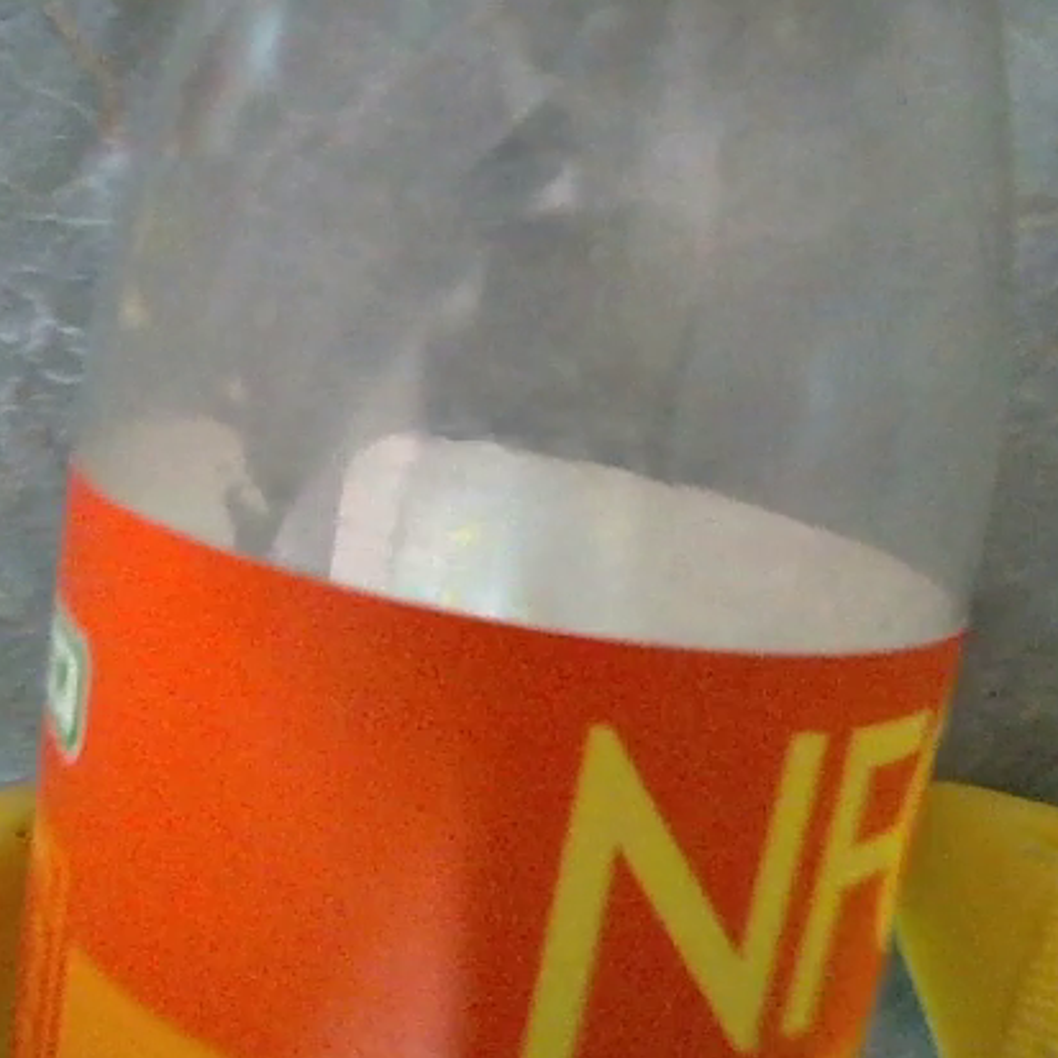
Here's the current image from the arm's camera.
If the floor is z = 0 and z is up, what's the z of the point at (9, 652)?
About 0.0 inches.

